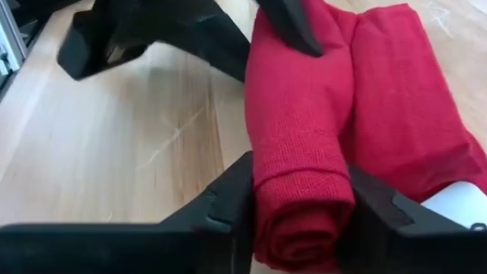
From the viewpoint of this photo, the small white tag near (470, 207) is 7.9 cm away.
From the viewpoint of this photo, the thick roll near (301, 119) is 8.4 cm away.
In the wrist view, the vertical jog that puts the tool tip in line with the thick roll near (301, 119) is 2.4 cm up.
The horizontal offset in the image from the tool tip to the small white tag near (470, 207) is 4.5 cm right.
